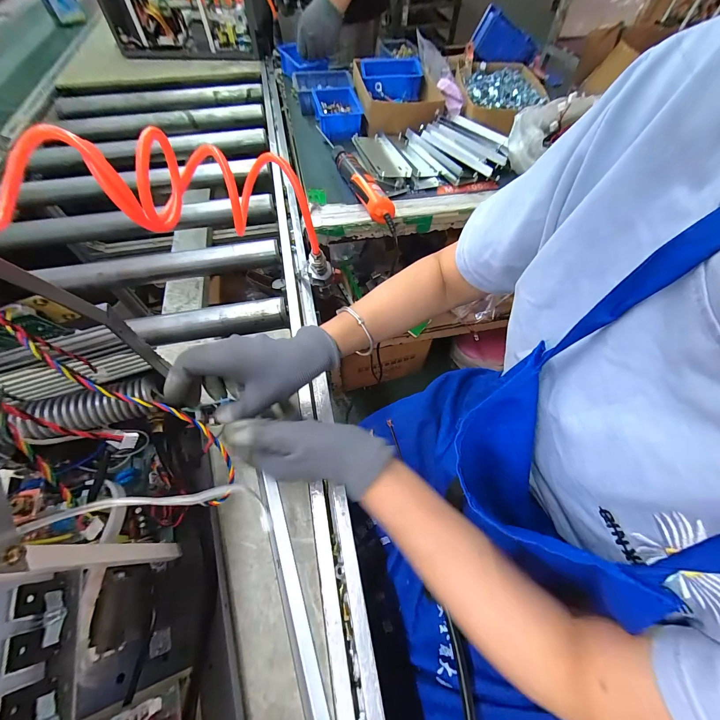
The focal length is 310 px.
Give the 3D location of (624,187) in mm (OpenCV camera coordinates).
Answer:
(145, -95, 170)

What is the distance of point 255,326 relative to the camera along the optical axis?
52.5cm

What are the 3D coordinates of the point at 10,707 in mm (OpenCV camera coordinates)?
(-168, 168, 150)

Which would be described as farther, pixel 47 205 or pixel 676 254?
pixel 47 205

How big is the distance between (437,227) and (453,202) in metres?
0.053

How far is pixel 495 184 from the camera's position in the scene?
63.6cm

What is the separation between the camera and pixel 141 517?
31.2cm

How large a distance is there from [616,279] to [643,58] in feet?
0.394

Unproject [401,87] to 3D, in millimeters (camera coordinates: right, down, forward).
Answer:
(102, -675, 769)

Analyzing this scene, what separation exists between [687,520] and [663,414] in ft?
0.174

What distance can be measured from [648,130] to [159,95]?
1.296 metres

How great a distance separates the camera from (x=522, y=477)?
0.277 m

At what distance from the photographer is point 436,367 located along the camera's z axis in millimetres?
1246

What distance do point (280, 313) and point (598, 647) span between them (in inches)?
19.58

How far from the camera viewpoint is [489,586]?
0.228m

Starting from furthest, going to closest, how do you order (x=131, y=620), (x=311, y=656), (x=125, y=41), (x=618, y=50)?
(x=125, y=41) → (x=618, y=50) → (x=311, y=656) → (x=131, y=620)

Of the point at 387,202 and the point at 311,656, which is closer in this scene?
the point at 311,656

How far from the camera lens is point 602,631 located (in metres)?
0.202

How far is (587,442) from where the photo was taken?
0.194 metres

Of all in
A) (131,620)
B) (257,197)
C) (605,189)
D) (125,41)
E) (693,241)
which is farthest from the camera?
(125,41)

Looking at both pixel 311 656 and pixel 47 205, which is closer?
pixel 311 656

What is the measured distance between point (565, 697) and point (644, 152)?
32.6 cm

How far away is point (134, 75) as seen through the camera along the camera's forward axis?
1009mm
